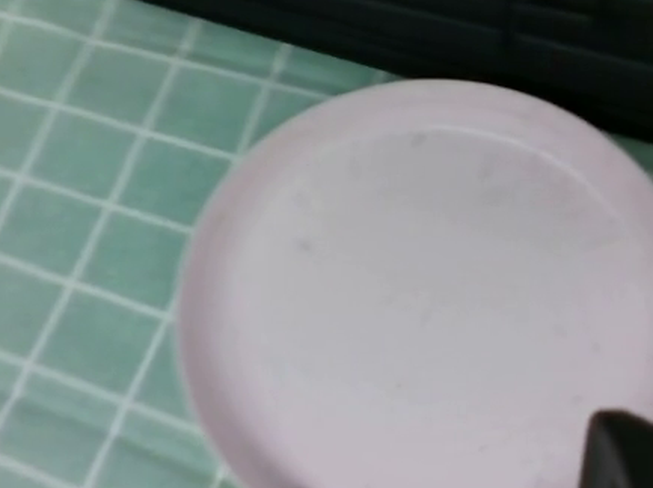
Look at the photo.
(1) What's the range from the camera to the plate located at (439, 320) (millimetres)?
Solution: 366 mm
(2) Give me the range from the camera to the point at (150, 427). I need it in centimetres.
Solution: 37 cm
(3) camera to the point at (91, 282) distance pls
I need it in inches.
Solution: 16 in
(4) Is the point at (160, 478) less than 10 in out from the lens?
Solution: no
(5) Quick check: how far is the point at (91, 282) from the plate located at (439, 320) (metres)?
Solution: 0.15 m
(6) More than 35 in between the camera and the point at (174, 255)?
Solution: no
